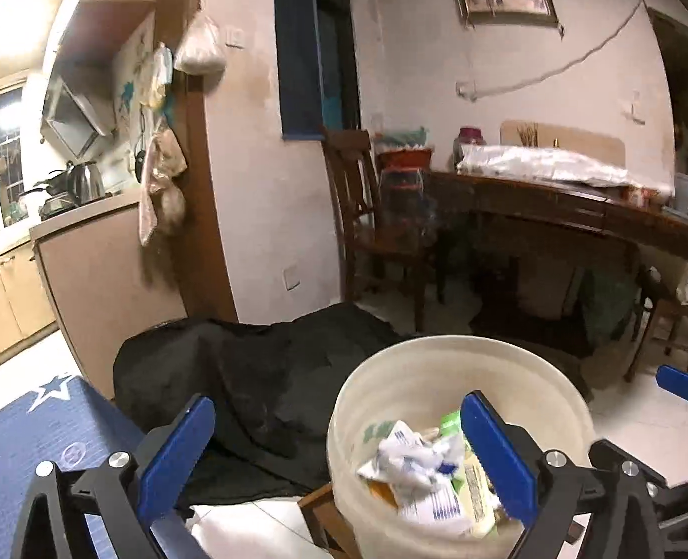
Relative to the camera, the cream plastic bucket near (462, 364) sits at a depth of 335 mm.
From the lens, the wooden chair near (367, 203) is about 1646 mm away.
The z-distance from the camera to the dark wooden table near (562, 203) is 505 mm.
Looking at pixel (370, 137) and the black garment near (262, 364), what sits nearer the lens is the black garment near (262, 364).
